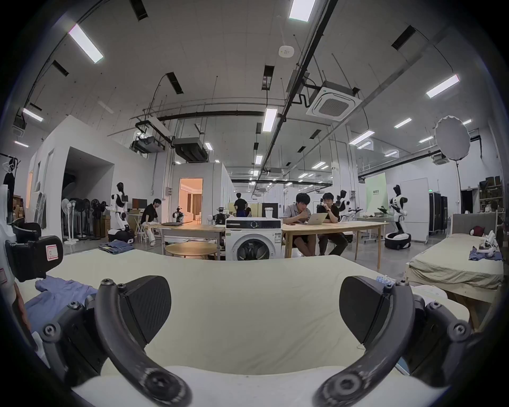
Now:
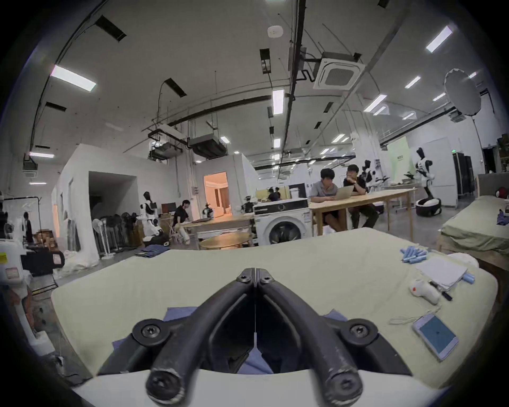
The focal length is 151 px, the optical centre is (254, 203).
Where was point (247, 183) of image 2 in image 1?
[222, 194]
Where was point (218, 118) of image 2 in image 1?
[207, 123]
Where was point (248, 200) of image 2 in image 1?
[220, 211]
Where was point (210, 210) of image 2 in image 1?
[180, 214]
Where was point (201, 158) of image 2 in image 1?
[181, 159]
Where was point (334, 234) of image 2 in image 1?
[304, 258]
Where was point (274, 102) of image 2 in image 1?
[265, 119]
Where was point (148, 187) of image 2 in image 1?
[123, 178]
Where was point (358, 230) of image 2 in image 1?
[328, 257]
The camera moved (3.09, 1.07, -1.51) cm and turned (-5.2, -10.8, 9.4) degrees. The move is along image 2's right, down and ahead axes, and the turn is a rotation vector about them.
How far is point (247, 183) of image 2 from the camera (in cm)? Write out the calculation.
Same point in image 1: (222, 194)
Lens distortion: small
Corrected for the turn = (222, 194) rotated by (5.2, 10.8, -9.4) degrees = (249, 183)
Disparity in x = 249 - 247 = 2 px, too small to triangulate
Depth by eye ≈ 685.7 cm
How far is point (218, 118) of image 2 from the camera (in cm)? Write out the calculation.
Same point in image 1: (207, 123)
Lens distortion: too large to triangulate
Depth by eye ≈ 665.3 cm
